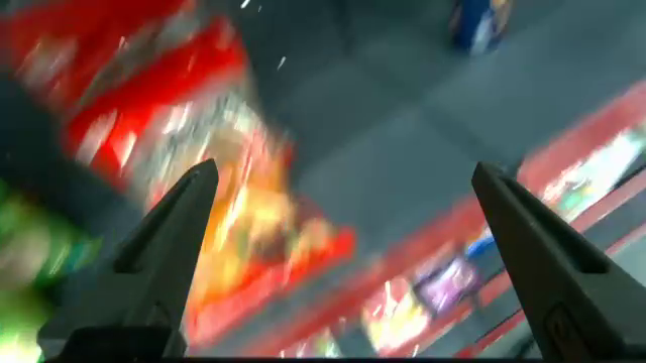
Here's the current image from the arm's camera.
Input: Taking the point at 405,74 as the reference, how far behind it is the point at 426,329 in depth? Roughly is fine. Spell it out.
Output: twenty centimetres
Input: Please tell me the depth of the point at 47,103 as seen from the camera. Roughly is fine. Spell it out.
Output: thirty-five centimetres
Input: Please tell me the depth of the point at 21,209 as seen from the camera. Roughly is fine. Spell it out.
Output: forty centimetres
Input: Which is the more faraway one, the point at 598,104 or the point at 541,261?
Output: the point at 598,104
